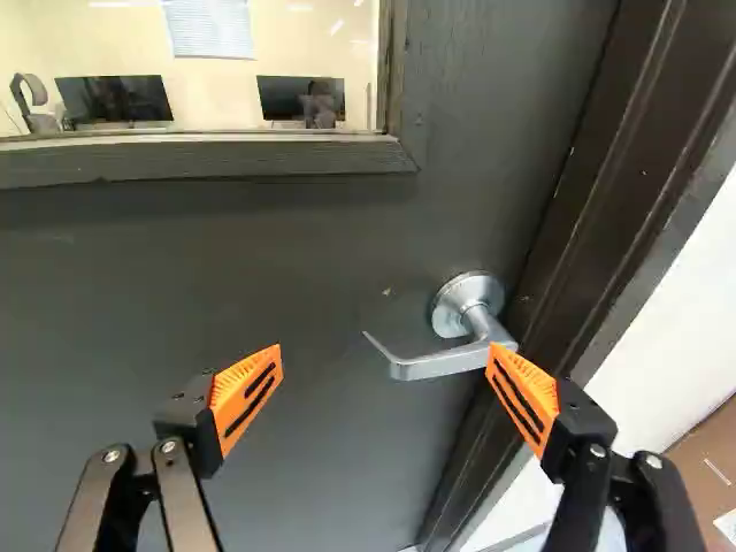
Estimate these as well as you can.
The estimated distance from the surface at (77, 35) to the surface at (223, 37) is 0.072m.
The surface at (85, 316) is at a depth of 0.200m.
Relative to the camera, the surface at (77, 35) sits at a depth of 0.130m.
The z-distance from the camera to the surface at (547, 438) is 0.118m.
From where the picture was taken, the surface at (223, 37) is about 0.147m away.
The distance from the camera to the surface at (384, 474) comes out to 0.492m.
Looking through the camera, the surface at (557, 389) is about 0.130m away.
